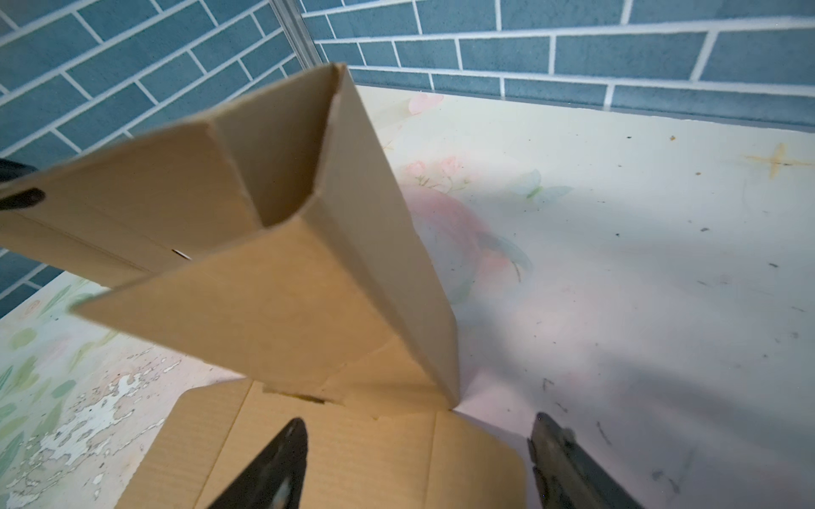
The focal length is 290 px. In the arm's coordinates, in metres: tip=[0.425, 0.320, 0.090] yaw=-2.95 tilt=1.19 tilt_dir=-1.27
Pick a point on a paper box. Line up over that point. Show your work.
Paper box: at (304, 299)
Where the gripper would land: (451, 463)
Gap right in the picture ≈ -0.014 m
Gap up in the picture ≈ 0.016 m
Picture right, in the arm's axes = (cos(yaw), sin(yaw)) = (cos(-2.95), sin(-2.95)) = (-0.982, -0.190)
Picture up, in the arm's axes = (-sin(yaw), cos(yaw)) = (0.190, -0.982)
Move = gap right × picture right + gap up × picture up = -0.014 × (-0.982, -0.190) + 0.016 × (0.190, -0.982) = (0.017, -0.013) m
Goal = tip + move = (0.425, 0.320) + (0.017, -0.013) = (0.442, 0.307) m
Length of the move = √(0.017² + (-0.013)²) = 0.021 m
Lined up to begin with (within 0.02 m)? 0.021 ≥ 0.02, so no
